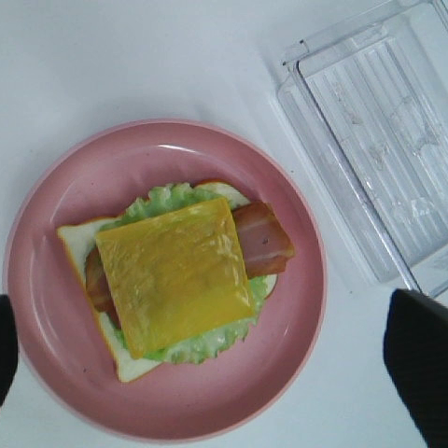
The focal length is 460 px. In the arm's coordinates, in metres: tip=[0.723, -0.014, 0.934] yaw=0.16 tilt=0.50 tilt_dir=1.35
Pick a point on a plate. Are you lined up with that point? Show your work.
Plate: at (182, 401)
Going straight down, the gripper lands at: (139, 280)
Gap right in the image ≈ 0.034 m
Gap up in the image ≈ -0.080 m
Image right, in the arm's axes = (cos(yaw), sin(yaw)) = (cos(0.16), sin(0.16)) = (0.987, 0.159)
Image up, in the arm's axes = (-sin(yaw), cos(yaw)) = (-0.159, 0.987)
Move = gap right * image right + gap up * image up = 0.034 * (0.987, 0.159) + (-0.080) * (-0.159, 0.987) = (0.046, -0.074) m
Goal = tip + move = (0.723, -0.014) + (0.046, -0.074) = (0.769, -0.088) m
Distance to move = sqrt(0.046^2 + (-0.074)^2) = 0.087 m
Lined up (within 0.02 m)? 0.087 >= 0.02, so no
